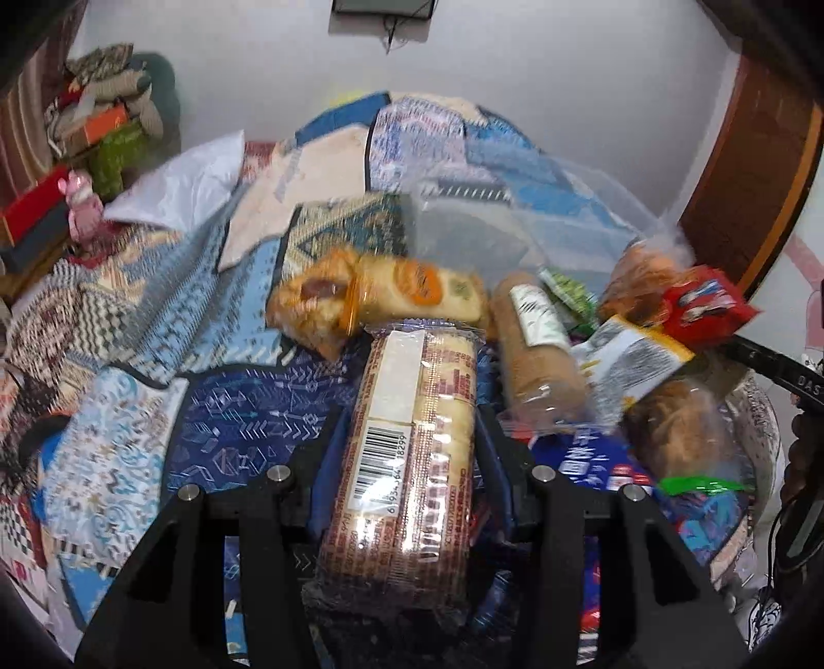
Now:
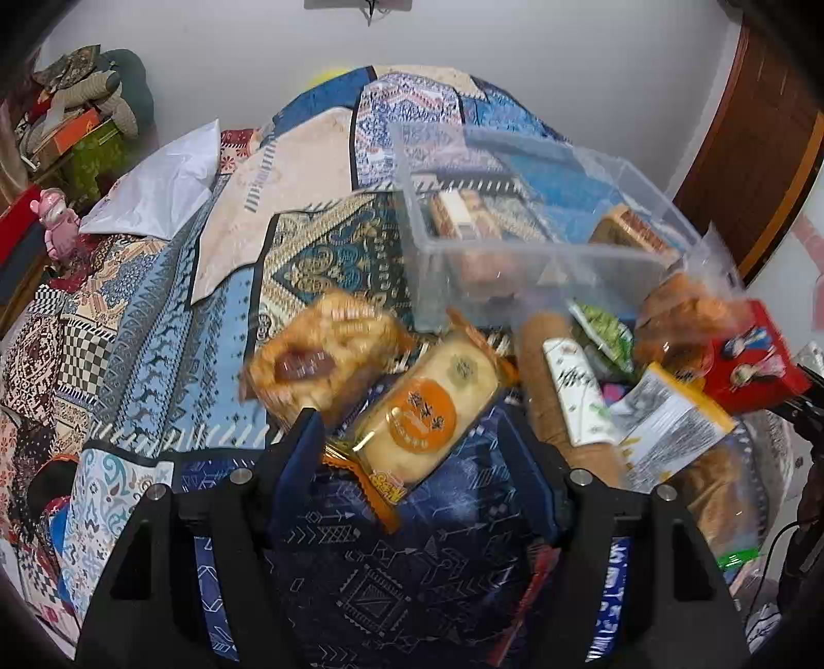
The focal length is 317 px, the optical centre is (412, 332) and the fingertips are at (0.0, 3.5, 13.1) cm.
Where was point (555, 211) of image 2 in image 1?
[541, 216]
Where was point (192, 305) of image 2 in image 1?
[218, 270]
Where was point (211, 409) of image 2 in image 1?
[232, 336]
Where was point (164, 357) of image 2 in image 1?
[189, 308]
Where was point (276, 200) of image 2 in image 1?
[299, 193]
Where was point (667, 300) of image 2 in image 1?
[626, 266]
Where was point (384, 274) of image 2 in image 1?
[389, 247]
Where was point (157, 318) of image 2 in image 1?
[184, 278]
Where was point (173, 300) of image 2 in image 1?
[201, 265]
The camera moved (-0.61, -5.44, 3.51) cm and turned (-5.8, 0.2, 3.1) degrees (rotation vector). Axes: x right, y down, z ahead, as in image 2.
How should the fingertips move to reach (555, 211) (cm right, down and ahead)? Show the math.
Same point in image 1: (541, 216)
Lens distortion: noticeable, but triangulation still works here
Corrected for the turn = (541, 216) rotated by (5.8, -0.2, -3.1) degrees = (538, 171)
Parallax in y = 171 − 211 = -40 px
Pixels from centre = 171 − 332 = -161 px
Depth = (focal length × move down − pixels from centre × move ahead) / parallax = (317 × (-5.44) − (-161) × 3.51) / (-40) = (-1724.48 − (-565.11)) / (-40) = -1159.37 / (-40) = 29.0 cm
Right of the camera ≈ 15.0 cm
Down from the camera ≈ -12.8 cm
From the fingertips = (right, down, depth) − fingertips = (15.0, -12.8, 29.0) − (0.0, 3.5, 13.1) = (15.0, -16.3, 15.9) cm
Would closing now pinch that exact spot? no
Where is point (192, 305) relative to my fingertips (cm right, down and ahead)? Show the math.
Same point in image 1: (218, 270)
Lens distortion: too large to triangulate
Depth by eye ≈ 22.7 cm
Right of the camera ≈ -19.3 cm
Down from the camera ≈ -2.4 cm
From the fingertips = (right, down, depth) − fingertips = (-19.3, -2.4, 22.7) − (0.0, 3.5, 13.1) = (-19.3, -5.9, 9.6) cm
Would closing now pinch that exact spot? no
